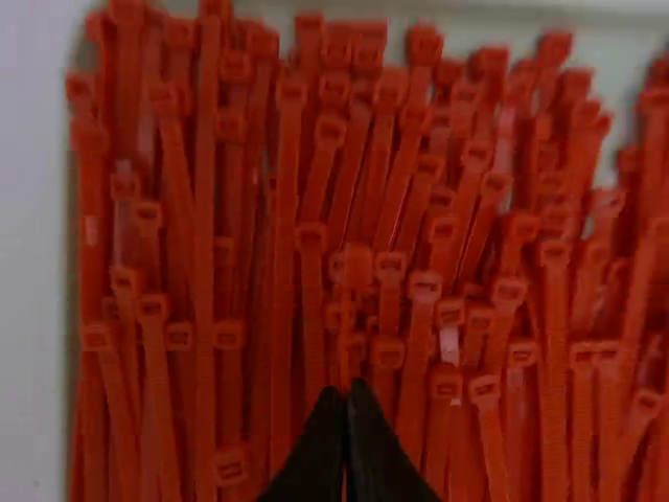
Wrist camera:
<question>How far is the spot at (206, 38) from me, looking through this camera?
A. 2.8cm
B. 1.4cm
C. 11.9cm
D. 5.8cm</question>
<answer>C.</answer>
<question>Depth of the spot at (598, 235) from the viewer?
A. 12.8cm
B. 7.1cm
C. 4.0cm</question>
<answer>A.</answer>
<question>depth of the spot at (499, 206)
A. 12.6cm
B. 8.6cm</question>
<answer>A.</answer>
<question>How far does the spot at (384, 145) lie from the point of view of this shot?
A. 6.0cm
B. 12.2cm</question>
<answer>B.</answer>
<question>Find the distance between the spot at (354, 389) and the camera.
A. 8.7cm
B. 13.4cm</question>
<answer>A.</answer>
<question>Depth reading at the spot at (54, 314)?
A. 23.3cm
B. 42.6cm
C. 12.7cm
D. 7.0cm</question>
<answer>C.</answer>
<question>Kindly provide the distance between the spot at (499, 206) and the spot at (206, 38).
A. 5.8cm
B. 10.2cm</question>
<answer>B.</answer>
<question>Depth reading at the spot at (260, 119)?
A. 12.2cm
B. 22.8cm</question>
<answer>A.</answer>
